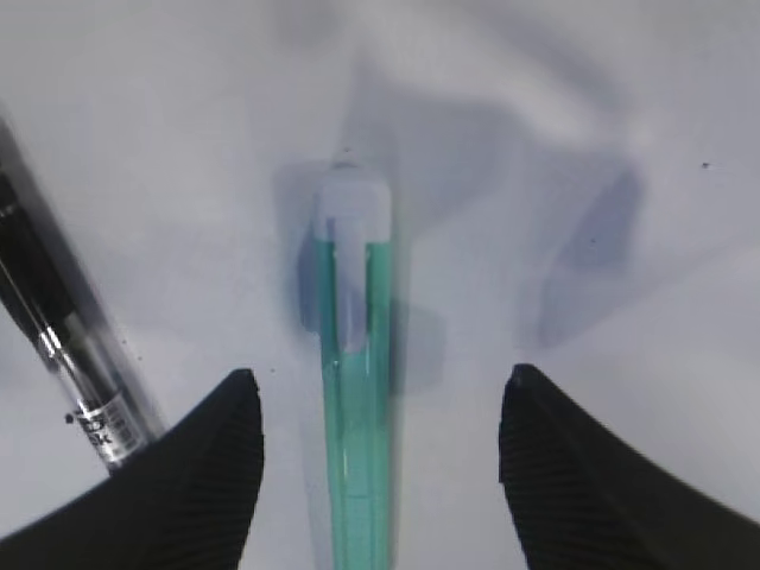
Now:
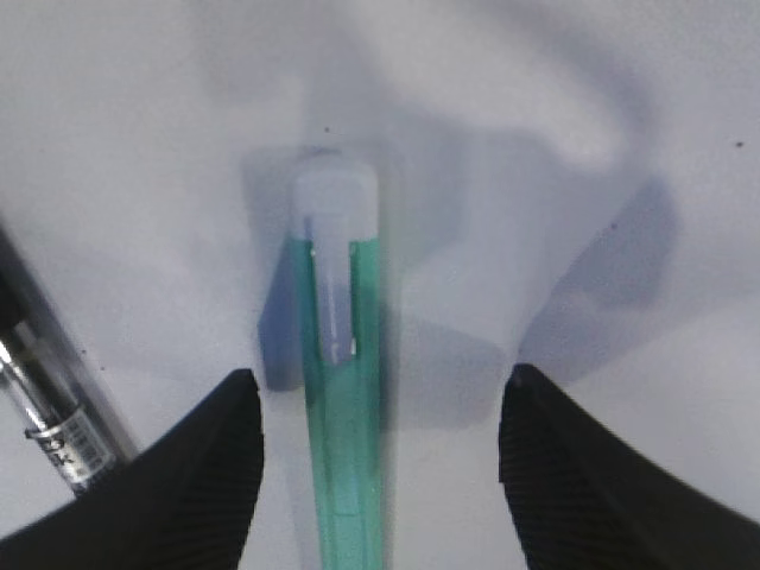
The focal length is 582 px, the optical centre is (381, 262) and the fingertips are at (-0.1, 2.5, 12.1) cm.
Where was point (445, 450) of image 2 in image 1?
[448, 435]
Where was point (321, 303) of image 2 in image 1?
[339, 297]
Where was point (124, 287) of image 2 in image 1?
[162, 284]
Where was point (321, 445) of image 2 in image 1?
[335, 429]
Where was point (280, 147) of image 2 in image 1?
[308, 161]
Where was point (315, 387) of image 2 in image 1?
[331, 377]
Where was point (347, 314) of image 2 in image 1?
[362, 310]
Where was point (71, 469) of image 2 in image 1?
[109, 449]
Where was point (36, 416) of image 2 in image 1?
[80, 399]
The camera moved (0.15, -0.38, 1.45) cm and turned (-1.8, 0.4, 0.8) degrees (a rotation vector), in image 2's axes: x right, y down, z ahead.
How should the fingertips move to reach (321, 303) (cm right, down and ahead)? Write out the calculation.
Same point in image 1: (339, 297)
Lens distortion: small
With the camera's turn undone = (339, 297) rotated by (1.8, -0.4, -0.8) degrees = (335, 279)
Parallax in y = 279 - 303 = -24 px
Pixels from centre = 279 - 262 = 17 px
Depth = (focal length * move down - pixels from centre * move ahead) / parallax = (582 * (-0.38) - 17 * 1.45) / (-24) = (-221.16 - 24.65) / (-24) = -245.81 / (-24) = 10.2 cm
Right of the camera = (x - centre x) * depth / focal length = (321 - 381) * 10.2 / 582 = -1.1 cm
Down from the camera = (y - centre y) * depth / focal length = (303 - 262) * 10.2 / 582 = 0.7 cm
Offset = (right, down, depth) - fingertips = (-1.1, 0.7, 10.2) - (-0.1, 2.5, 12.1) = (-1.0, -1.8, -1.9) cm
Would the fingertips close on that exact spot? no
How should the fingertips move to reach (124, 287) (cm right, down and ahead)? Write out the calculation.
Same point in image 1: (162, 284)
Lens distortion: small
With the camera's turn undone = (162, 284) rotated by (1.8, -0.4, -0.8) degrees = (158, 269)
Parallax in x = 158 - 124 = 34 px
Pixels from centre = 158 - 381 = -223 px
Depth = (focal length * move right - pixels from centre * move ahead) / parallax = (582 * 0.15 - (-223) * 1.45) / 34 = (87.3 - (-323.35)) / 34 = 410.65 / 34 = 12.1 cm
Right of the camera = (x - centre x) * depth / focal length = (124 - 381) * 12.1 / 582 = -5.3 cm
Down from the camera = (y - centre y) * depth / focal length = (287 - 262) * 12.1 / 582 = 0.5 cm
Offset = (right, down, depth) - fingertips = (-5.3, 0.5, 12.1) - (-0.1, 2.5, 12.1) = (-5.2, -2.0, 0.0) cm
Would the fingertips close on that exact spot? no
